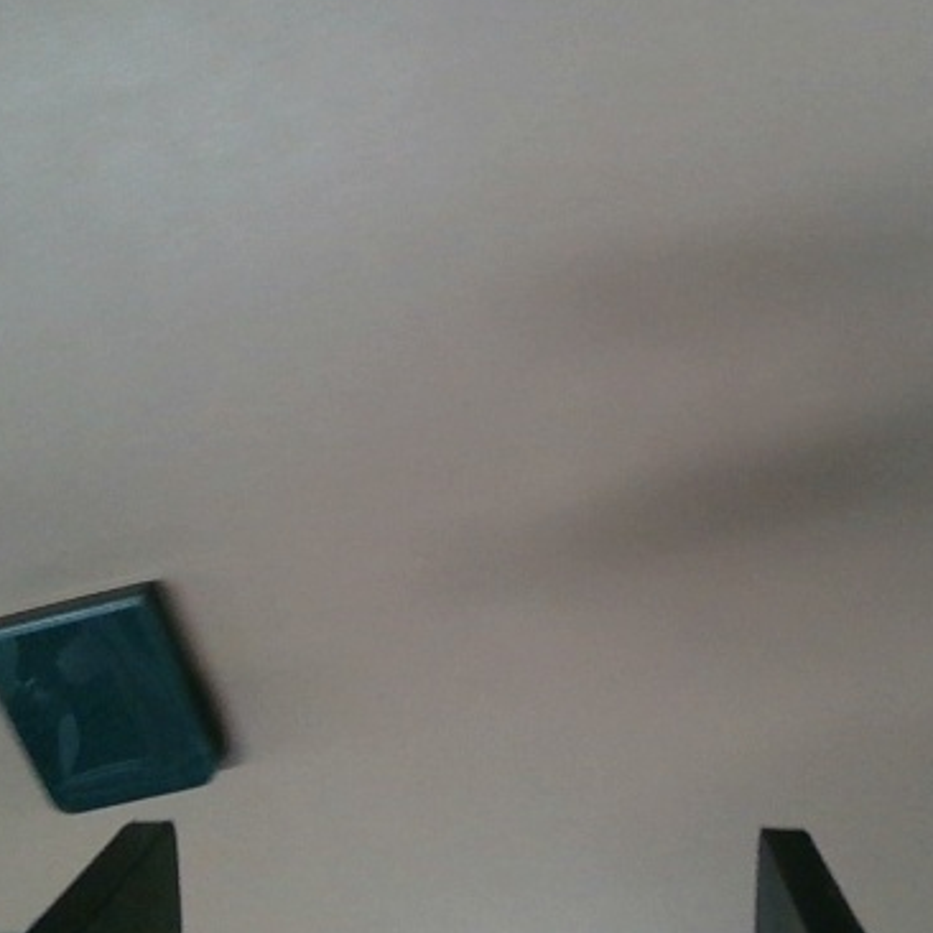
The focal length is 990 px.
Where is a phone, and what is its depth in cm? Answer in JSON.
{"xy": [98, 702], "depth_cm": 38.0}
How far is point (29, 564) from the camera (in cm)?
37.7
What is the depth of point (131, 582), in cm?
37.8
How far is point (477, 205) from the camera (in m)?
0.328
